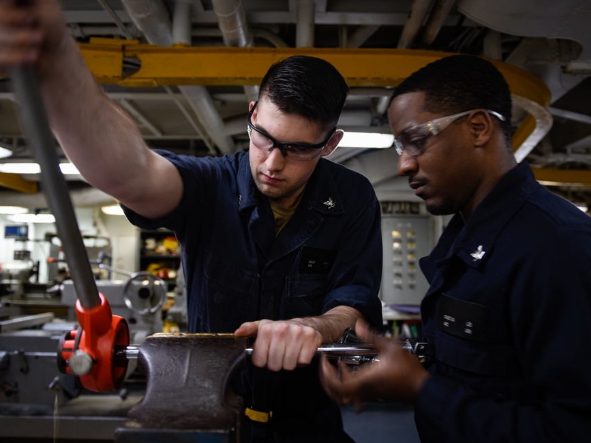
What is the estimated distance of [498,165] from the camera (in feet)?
3.64

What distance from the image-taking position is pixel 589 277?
0.77 meters

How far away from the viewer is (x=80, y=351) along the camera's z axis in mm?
775

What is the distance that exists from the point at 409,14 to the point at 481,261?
201cm

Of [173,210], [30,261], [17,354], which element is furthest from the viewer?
[30,261]

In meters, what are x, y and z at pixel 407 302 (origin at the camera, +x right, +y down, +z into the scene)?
(1.49, 1.09, 5.91)

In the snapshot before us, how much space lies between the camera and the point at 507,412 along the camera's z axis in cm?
80

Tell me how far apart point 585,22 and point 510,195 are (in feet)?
5.39

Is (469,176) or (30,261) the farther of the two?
(30,261)

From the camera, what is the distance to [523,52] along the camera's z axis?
2.90 meters

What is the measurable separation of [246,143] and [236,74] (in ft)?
10.0

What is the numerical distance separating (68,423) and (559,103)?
4828 millimetres

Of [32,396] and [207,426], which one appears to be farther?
[32,396]

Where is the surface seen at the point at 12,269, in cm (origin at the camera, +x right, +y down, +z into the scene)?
(-482, 82, 730)

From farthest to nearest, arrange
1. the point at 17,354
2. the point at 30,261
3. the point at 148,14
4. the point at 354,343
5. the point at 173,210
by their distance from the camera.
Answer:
the point at 30,261 → the point at 17,354 → the point at 148,14 → the point at 173,210 → the point at 354,343

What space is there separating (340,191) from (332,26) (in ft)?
7.23

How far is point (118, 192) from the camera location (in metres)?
0.91

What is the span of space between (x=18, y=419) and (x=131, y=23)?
2.88 meters

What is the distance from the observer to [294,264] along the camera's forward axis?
129 centimetres

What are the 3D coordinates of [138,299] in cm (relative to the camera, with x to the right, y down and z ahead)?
(-132, 66, 365)

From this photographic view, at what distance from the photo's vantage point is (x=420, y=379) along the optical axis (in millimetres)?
889

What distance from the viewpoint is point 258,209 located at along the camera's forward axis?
128 cm

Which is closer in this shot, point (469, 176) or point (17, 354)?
point (469, 176)
